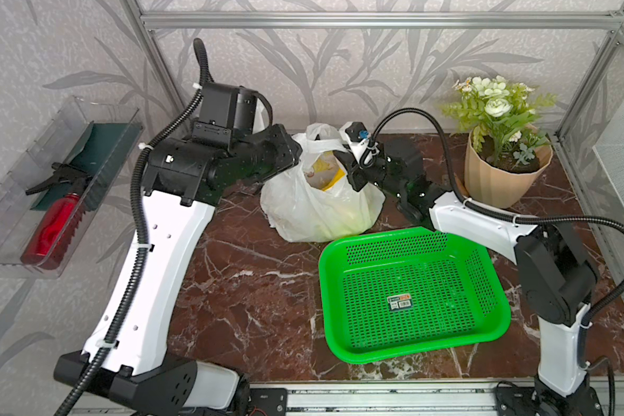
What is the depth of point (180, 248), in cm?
41.6
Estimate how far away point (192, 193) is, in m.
0.411
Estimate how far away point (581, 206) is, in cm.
107.2
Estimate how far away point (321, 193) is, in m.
0.845
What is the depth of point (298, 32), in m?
1.010
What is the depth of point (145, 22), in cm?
95.3
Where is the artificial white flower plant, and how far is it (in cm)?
(498, 113), 85.7 cm
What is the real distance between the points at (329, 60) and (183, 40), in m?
0.382
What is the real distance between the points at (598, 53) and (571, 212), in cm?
43.3
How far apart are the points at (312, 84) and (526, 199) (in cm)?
68.7
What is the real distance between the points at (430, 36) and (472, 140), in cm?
29.8
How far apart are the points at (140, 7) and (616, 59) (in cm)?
121.2
